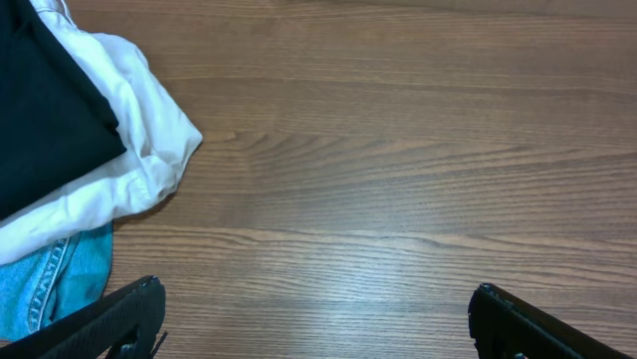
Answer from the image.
Prompt: Please estimate how far the black garment at pixel (61,140) lies ahead of the gripper tips along its pointing axis. [centimeters] Return JSON.
Response: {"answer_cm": 17.8}

Prompt: Which way is the black garment at pixel (61,140), left or right of the gripper jaws? Return JSON.
Response: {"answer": "left"}

